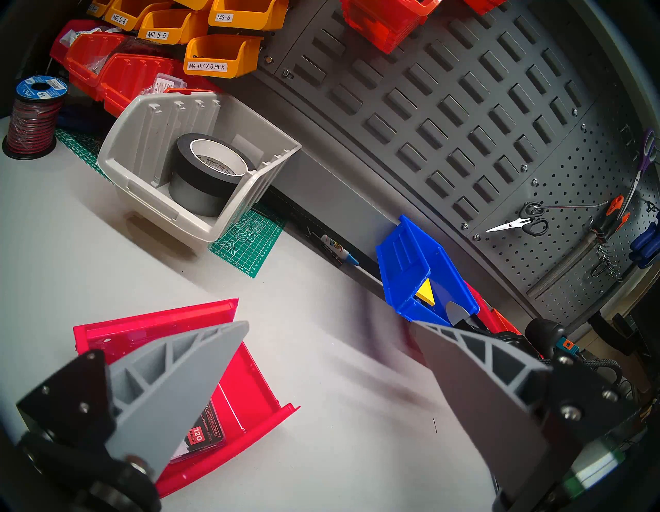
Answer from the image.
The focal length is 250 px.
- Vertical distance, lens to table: 24 centimeters
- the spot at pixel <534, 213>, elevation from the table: 35 centimeters
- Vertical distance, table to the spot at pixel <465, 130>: 35 centimeters
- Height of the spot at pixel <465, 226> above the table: 24 centimeters
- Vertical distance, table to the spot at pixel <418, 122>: 31 centimeters
